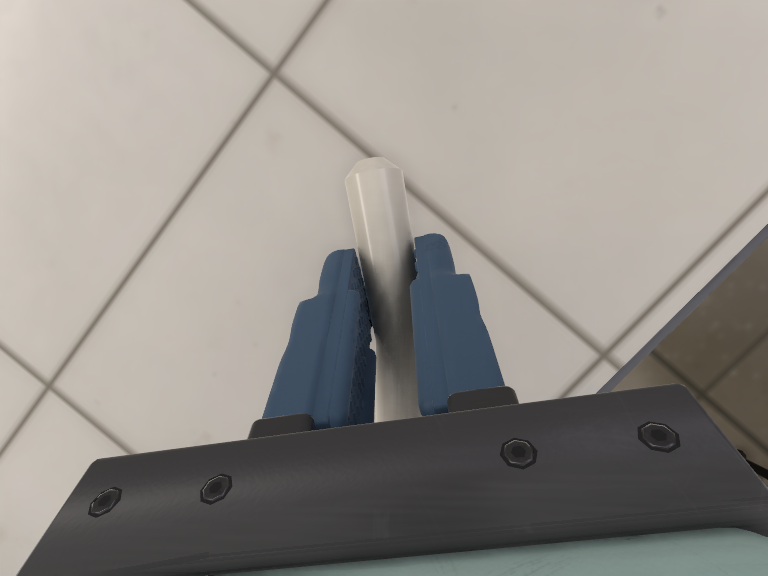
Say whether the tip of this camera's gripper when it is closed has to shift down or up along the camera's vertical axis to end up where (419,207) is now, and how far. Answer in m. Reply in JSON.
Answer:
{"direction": "up", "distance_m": 0.033}

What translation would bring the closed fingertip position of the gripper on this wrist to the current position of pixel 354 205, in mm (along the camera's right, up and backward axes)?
(-12, 23, 12)

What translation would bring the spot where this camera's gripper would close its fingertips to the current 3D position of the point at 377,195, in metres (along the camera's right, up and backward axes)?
(-0.005, 0.025, 0.015)

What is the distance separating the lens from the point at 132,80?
0.672 feet

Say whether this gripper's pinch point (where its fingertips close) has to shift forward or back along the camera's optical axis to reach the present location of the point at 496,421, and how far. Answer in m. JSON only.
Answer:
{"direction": "back", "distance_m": 0.090}

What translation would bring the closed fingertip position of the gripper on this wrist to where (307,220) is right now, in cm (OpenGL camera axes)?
(-3.9, 2.8, -5.3)

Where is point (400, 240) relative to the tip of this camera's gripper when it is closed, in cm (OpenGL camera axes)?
(0.3, 1.1, 1.3)

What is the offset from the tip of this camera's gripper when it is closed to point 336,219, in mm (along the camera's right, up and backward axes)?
(-25, 28, -52)

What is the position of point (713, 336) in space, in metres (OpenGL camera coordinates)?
(0.761, -0.112, -1.006)

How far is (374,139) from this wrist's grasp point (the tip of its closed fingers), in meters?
0.078

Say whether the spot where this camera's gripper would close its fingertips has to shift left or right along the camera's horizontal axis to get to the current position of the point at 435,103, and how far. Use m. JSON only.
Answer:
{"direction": "right", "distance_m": 0.020}

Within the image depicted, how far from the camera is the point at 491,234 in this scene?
200 mm

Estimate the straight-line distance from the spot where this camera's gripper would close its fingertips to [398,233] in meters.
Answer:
0.019

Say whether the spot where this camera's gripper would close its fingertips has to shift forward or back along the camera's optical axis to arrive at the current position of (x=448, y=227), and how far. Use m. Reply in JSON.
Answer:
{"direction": "forward", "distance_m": 0.048}

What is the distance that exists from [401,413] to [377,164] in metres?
0.080

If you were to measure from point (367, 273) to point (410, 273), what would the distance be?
14mm

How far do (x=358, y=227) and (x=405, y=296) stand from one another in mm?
27

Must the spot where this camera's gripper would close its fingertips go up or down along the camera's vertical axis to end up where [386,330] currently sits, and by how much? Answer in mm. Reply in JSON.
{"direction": "down", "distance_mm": 18}

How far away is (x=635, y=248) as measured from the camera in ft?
0.639

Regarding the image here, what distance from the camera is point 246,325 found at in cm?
21.7
